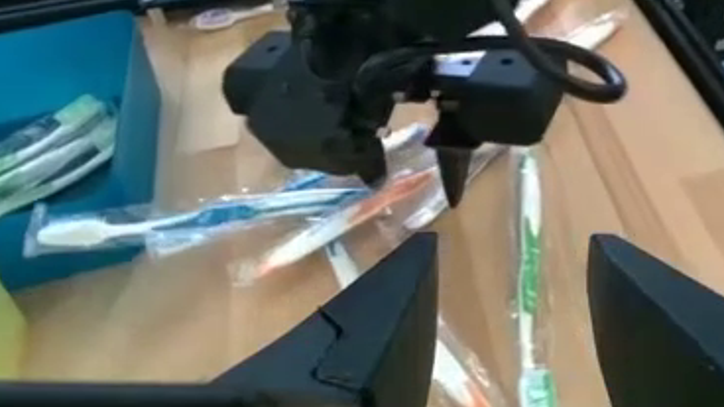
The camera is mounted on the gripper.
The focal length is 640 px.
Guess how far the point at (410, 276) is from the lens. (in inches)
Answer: Depth: 3.4 in.
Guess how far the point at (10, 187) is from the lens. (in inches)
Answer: Depth: 18.1 in.
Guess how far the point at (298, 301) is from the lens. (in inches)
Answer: Depth: 14.8 in.
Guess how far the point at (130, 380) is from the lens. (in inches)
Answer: Depth: 14.4 in.
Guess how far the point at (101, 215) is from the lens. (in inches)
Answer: Depth: 15.1 in.
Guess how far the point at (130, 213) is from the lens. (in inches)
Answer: Depth: 15.7 in.
